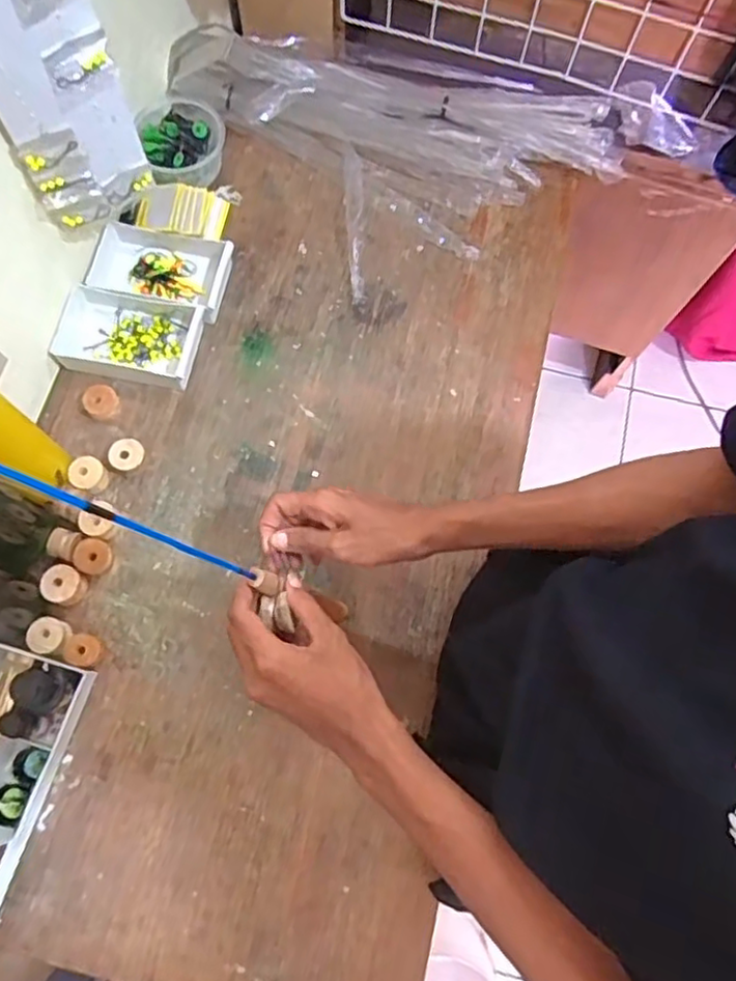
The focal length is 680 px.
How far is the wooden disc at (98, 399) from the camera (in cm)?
70.5
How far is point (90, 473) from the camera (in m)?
0.665
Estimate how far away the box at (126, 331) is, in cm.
71.4
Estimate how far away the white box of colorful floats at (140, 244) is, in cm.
74.8
